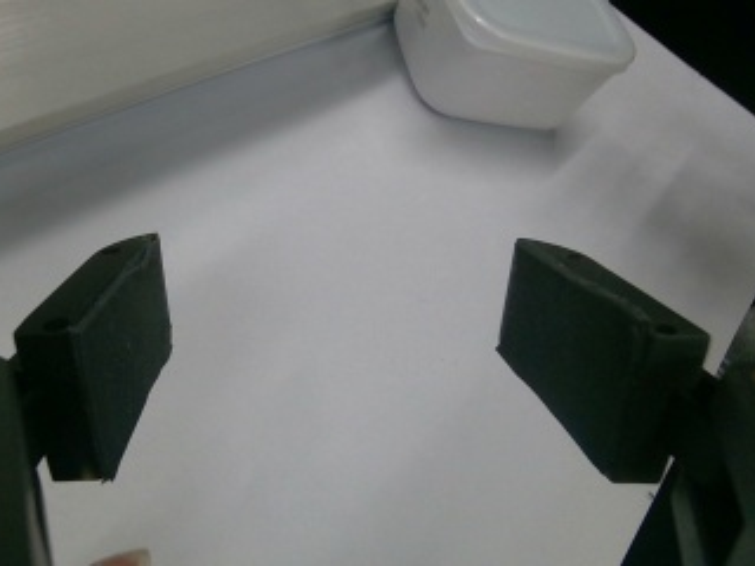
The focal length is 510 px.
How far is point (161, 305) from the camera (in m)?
0.102
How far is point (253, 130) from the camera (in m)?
0.268
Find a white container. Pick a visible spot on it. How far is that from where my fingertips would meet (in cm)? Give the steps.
Where the fingertips would meet: pixel (347, 292), depth ≈ 11.2 cm
White container: pixel (513, 53), depth ≈ 26.9 cm
Forward = object depth - fingertip depth = 26.9 - 11.2 = 15.7 cm
Right of the fingertips ≈ 10.2 cm
Down from the fingertips ≈ -12.4 cm
Total distance = √(forward² + right² + down²) = √(15.7² + 10.2² + (-12.4)²) = 22.5 cm
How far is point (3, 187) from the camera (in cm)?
20.9
